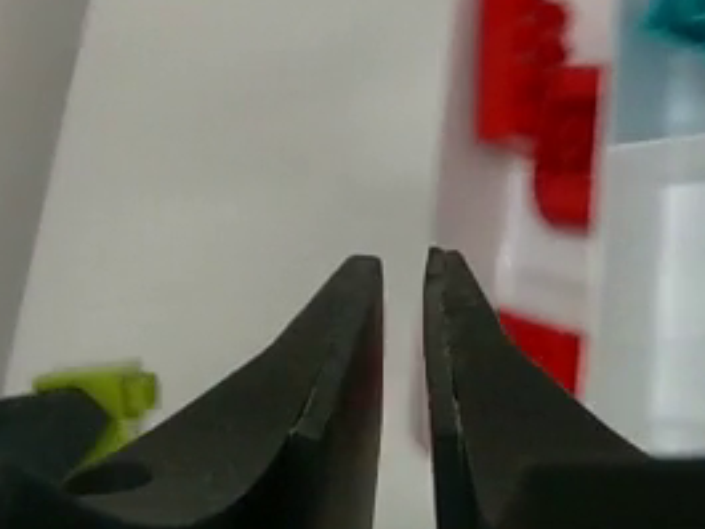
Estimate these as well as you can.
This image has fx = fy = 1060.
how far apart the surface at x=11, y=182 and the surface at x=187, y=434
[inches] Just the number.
30.4
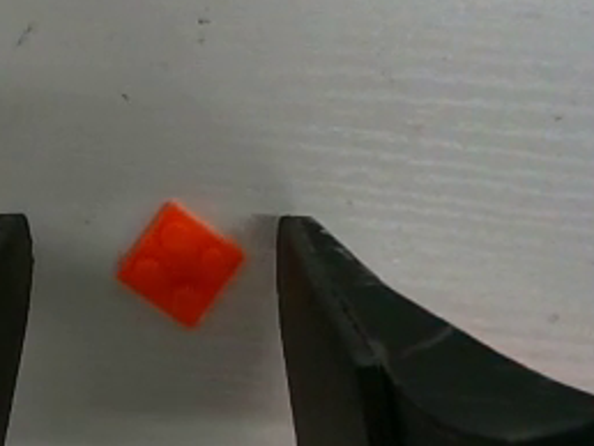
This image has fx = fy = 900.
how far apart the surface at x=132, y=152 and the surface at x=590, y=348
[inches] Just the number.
3.5
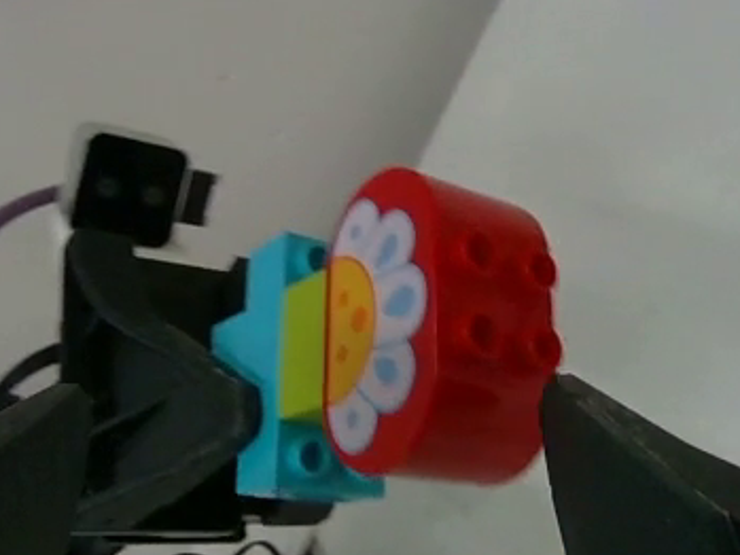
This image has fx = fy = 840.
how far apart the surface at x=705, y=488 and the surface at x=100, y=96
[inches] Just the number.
25.9
